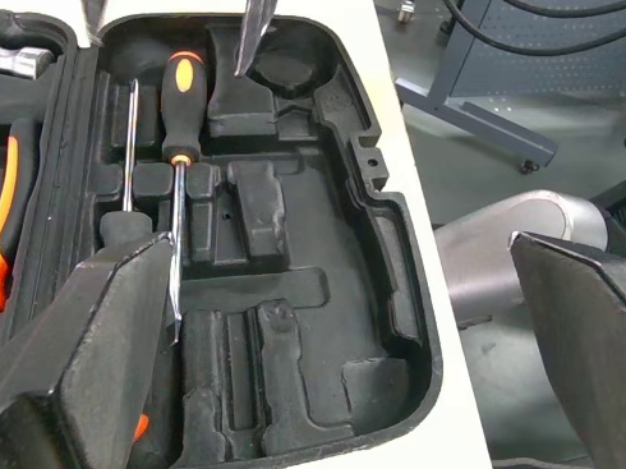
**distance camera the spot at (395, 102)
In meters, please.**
0.312 metres

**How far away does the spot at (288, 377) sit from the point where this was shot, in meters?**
0.186 metres

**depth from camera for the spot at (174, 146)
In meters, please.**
0.240 metres

